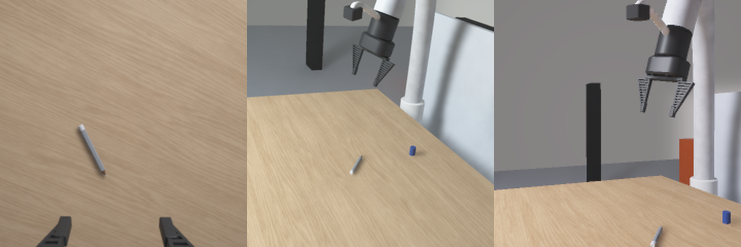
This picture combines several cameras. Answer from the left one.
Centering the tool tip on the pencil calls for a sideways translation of 37 mm to the left.
